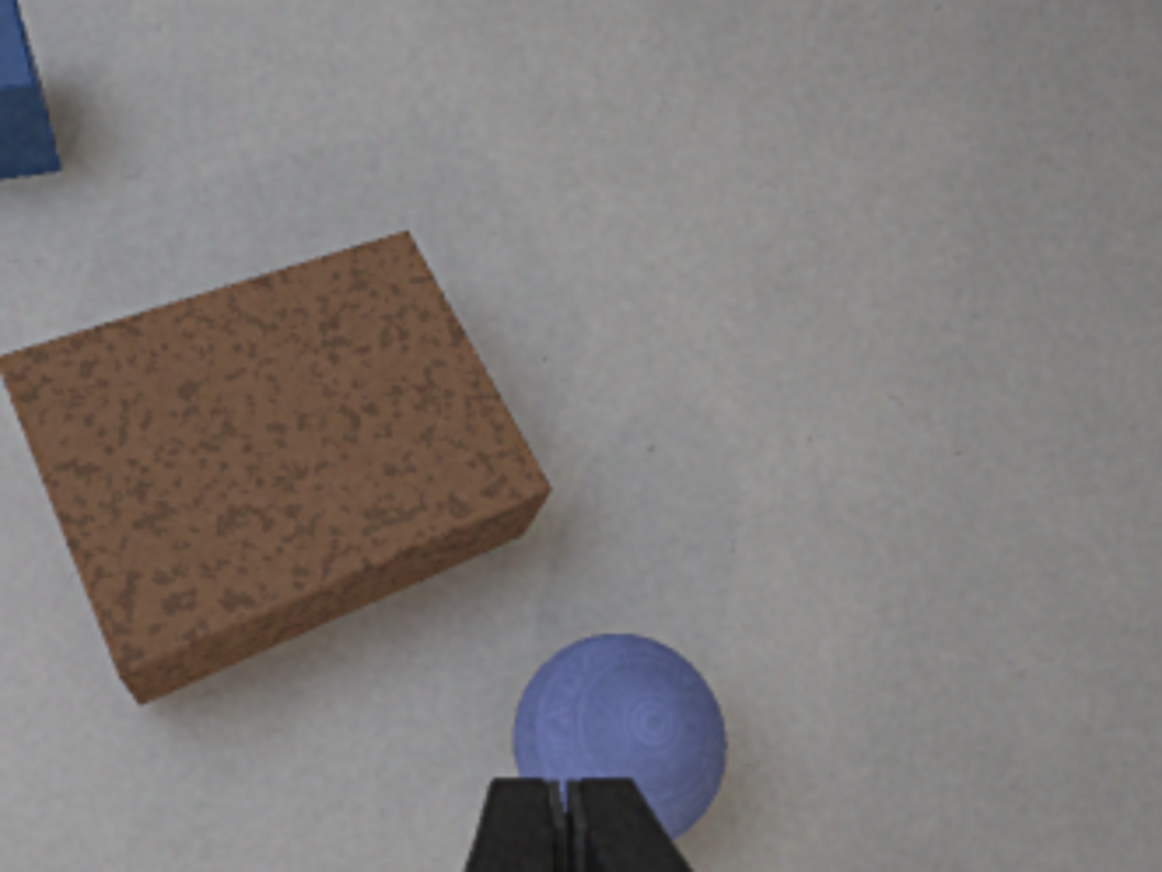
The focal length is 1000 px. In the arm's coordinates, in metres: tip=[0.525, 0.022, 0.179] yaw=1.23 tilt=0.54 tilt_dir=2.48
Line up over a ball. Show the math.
Ball: at (624, 723)
Spot straight below the gripper: (437, 862)
Gap right in the picture: about 0.034 m
Gap up in the picture: about 0.026 m
Picture right, in the arm's axes = (cos(yaw), sin(yaw)) = (cos(1.23), sin(1.23)) = (0.334, 0.942)
Picture up, in the arm's axes = (-sin(yaw), cos(yaw)) = (-0.942, 0.334)
Move = gap right * picture right + gap up * picture up = 0.034 * (0.334, 0.942) + 0.026 * (-0.942, 0.334) = (-0.013, 0.041) m
New position = tip + move = (0.525, 0.022) + (-0.013, 0.041) = (0.512, 0.063) m
Length of the move = sqrt((-0.013)^2 + 0.041^2) = 0.043 m
Lined up already (within 0.02 m)? 0.043 >= 0.02, so no
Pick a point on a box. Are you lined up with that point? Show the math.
Box: at (271, 457)
Spot straight below the gripper: (437, 862)
Gap right in the picture: about -0.047 m
Gap up in the picture: about 0.091 m
Picture right, in the arm's axes = (cos(yaw), sin(yaw)) = (cos(1.23), sin(1.23)) = (0.334, 0.942)
Picture up, in the arm's axes = (-sin(yaw), cos(yaw)) = (-0.942, 0.334)
Move = gap right * picture right + gap up * picture up = -0.047 * (0.334, 0.942) + 0.091 * (-0.942, 0.334) = (-0.101, -0.014) m
New position = tip + move = (0.525, 0.022) + (-0.101, -0.014) = (0.424, 0.008) m
Length of the move = sqrt((-0.101)^2 + (-0.014)^2) = 0.102 m
Lined up (within 0.02 m)? 0.102 >= 0.02, so no
